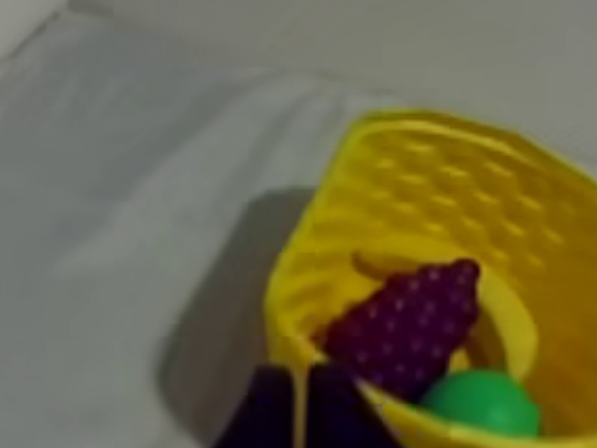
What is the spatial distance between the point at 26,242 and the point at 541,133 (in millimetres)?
426

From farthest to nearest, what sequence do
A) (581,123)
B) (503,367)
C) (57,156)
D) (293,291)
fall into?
(581,123), (57,156), (503,367), (293,291)

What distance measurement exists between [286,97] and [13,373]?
1.084ft

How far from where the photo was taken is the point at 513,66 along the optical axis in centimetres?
64.1

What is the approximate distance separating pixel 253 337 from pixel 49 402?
0.125 meters

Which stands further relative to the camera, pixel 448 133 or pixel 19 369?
pixel 448 133

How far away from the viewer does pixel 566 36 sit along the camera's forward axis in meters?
0.614

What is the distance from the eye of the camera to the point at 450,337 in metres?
0.431

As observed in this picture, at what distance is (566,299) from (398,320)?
0.126 m

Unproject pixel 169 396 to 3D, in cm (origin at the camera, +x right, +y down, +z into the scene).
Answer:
(-7.0, 9.4, 43.1)

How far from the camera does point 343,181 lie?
0.461m

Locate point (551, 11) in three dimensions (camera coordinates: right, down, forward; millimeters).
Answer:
(201, -167, 607)

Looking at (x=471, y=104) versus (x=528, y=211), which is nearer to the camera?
(x=528, y=211)

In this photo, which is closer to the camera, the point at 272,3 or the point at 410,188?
the point at 410,188

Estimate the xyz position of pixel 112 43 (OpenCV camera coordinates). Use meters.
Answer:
(-0.160, -0.155, 0.677)

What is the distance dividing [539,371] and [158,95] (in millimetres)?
357

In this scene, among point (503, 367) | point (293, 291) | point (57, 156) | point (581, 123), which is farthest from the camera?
point (581, 123)

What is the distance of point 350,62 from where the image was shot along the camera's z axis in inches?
26.69

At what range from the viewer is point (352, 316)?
43.4cm

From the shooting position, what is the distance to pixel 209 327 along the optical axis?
47.1 centimetres

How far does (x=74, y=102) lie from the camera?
608 mm

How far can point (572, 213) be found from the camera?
0.487m

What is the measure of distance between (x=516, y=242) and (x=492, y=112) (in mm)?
192
